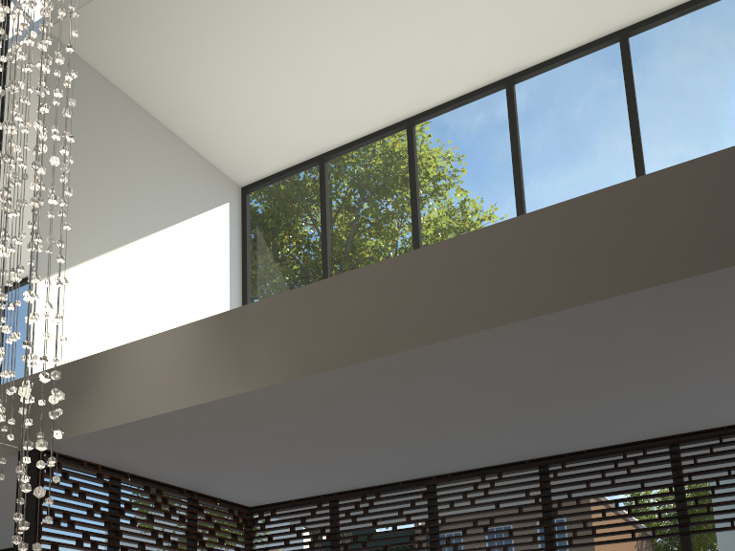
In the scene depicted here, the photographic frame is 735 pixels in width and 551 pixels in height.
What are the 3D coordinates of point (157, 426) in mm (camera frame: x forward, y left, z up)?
(4766, 1233, -853)

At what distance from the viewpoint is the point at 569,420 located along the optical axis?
16.4 ft

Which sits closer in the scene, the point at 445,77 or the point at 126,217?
the point at 126,217

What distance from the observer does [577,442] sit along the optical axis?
5437 millimetres

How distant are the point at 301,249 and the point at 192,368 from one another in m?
3.20

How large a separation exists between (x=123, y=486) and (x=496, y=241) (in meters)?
3.20

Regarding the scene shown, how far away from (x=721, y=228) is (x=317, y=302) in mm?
1871

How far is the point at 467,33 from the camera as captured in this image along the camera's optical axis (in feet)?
22.4

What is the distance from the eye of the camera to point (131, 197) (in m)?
6.81

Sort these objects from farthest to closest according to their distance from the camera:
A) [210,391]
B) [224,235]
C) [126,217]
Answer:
[224,235] → [126,217] → [210,391]

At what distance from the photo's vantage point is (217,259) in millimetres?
7625

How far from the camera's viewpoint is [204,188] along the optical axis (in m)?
7.76

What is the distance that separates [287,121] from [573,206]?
4.15 m

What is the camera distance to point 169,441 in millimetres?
5041

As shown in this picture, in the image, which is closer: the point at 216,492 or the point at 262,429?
the point at 262,429

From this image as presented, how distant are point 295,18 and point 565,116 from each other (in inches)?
83.4

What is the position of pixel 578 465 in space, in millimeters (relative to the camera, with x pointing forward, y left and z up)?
(5666, -1469, -1283)

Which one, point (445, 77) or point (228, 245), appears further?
point (228, 245)

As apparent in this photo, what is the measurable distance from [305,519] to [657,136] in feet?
12.6

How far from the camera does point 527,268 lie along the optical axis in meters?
3.82

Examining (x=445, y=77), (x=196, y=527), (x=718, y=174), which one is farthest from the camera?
(x=445, y=77)

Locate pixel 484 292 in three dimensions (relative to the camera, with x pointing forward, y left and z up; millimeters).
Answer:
(3879, -528, -81)

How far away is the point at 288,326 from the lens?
437 cm
